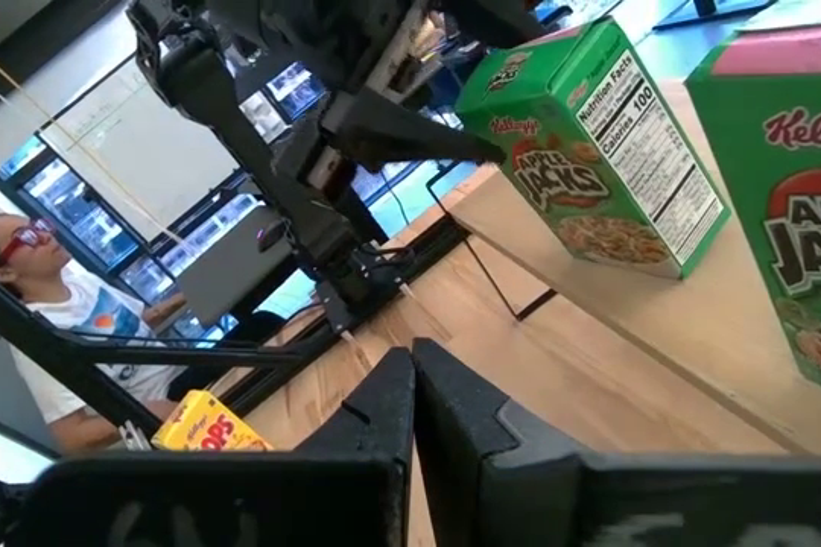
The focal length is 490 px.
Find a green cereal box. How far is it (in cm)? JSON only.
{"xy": [561, 101], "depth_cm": 18.4}
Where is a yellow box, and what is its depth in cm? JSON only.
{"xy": [199, 427], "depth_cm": 55.2}
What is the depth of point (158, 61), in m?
0.507
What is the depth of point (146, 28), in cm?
48.4
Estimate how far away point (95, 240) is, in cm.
308.8
